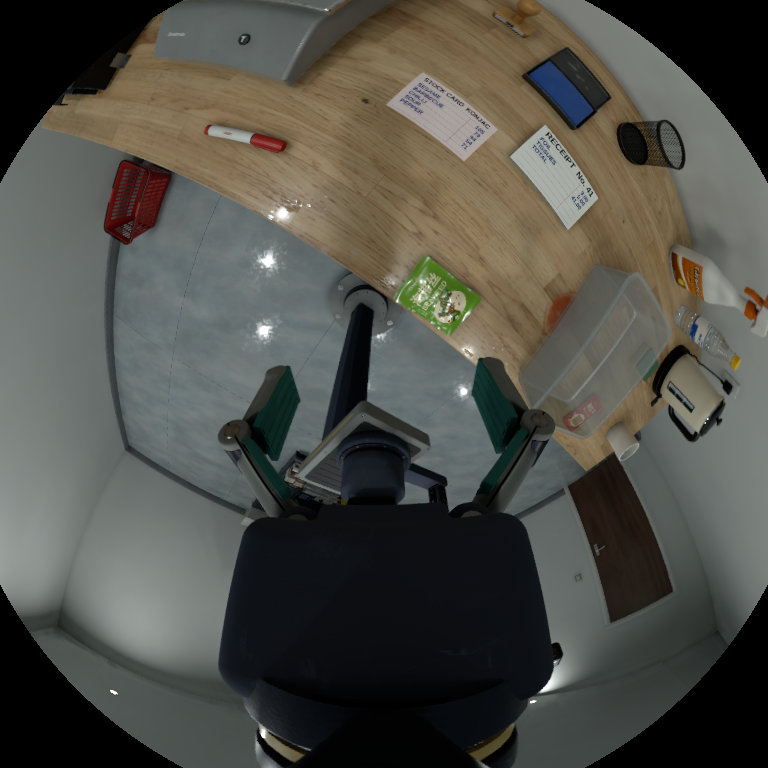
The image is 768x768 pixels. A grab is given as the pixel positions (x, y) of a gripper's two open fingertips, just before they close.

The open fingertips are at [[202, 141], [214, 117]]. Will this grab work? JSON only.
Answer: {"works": false, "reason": "slips"}

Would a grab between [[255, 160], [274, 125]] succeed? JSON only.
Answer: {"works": true}

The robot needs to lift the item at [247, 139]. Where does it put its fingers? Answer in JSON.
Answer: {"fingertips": [[239, 149], [251, 125]]}

